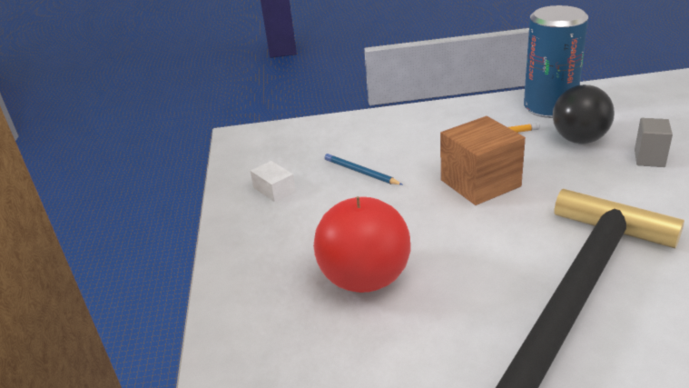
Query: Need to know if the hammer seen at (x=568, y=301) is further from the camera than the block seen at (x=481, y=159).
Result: Nope
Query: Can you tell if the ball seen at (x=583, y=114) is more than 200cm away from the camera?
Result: Nope
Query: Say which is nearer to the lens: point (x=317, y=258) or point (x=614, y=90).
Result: Point (x=317, y=258)
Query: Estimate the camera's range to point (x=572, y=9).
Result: 75.9cm
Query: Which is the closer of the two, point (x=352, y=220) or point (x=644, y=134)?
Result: Point (x=352, y=220)
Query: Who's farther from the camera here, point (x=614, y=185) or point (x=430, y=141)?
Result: Point (x=430, y=141)
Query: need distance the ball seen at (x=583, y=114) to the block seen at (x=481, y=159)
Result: 15.4cm
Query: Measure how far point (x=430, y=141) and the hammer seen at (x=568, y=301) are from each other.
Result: 32.6cm
